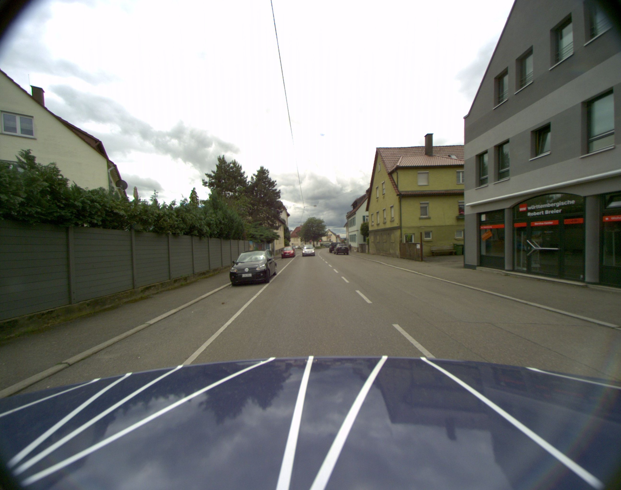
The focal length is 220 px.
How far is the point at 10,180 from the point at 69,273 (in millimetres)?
2118

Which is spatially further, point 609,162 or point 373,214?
point 373,214

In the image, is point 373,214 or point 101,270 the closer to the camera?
point 101,270

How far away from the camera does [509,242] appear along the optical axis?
9.25 meters

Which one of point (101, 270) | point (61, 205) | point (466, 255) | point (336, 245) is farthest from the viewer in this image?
point (336, 245)

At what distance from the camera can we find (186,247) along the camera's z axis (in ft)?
32.3

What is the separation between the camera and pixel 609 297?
6.11 m

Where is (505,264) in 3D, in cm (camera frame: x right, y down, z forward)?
(856, 75, 965)

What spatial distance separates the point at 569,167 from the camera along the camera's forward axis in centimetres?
702

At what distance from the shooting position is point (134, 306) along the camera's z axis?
21.1 ft

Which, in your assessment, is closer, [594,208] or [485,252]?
[594,208]

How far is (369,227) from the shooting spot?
29357mm

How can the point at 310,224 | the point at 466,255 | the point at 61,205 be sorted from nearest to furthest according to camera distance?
the point at 61,205 < the point at 466,255 < the point at 310,224

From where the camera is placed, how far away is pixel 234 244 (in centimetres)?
1621

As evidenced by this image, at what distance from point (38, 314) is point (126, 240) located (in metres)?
2.70

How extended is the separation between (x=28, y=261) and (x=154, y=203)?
202 inches

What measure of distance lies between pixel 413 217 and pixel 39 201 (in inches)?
846

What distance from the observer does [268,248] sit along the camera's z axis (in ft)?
101

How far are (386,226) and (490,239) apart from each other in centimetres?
1300

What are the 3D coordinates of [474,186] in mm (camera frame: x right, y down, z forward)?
(8206, -3101, 11013)

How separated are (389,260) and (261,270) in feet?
45.2

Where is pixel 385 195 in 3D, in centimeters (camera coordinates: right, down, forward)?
(786, -557, 2316)

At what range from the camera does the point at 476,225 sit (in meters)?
11.0
